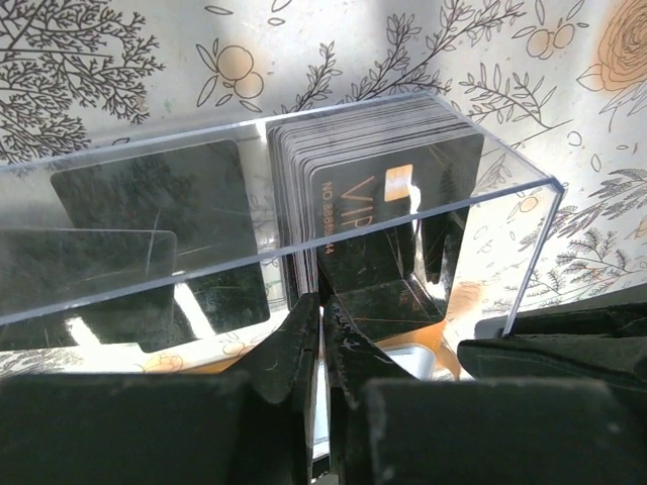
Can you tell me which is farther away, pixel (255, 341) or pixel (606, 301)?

pixel (255, 341)

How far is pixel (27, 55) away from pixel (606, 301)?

~16.7 centimeters

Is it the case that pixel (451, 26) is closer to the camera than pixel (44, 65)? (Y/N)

N

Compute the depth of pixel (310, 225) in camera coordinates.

~11.2 centimeters

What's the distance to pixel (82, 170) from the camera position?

~12.5 centimeters

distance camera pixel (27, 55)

~10.7 centimeters

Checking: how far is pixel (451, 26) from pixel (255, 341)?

~14.9 centimeters

